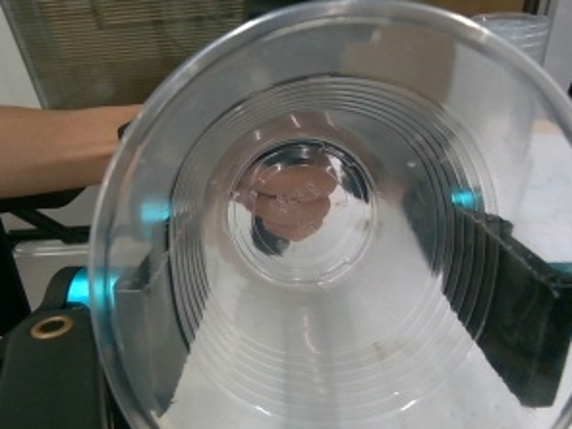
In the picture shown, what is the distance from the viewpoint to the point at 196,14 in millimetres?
2099

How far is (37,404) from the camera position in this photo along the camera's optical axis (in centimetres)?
5.1

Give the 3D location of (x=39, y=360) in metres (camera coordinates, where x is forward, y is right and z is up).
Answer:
(0.058, -0.035, -0.021)

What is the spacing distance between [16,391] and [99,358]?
11 millimetres

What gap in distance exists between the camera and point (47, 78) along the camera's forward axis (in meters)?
2.223

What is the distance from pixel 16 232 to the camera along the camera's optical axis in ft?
5.693

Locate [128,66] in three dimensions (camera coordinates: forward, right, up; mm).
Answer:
(2243, -844, 792)

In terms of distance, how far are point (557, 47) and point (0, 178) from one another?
2029mm

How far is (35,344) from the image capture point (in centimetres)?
6.1

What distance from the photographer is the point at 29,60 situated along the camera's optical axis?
216.8 centimetres

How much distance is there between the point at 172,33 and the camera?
7.076ft

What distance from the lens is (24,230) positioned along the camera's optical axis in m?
1.744

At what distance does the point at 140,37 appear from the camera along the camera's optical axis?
215.2 cm

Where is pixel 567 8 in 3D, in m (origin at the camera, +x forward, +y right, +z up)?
(1.666, 1.109, 0.812)
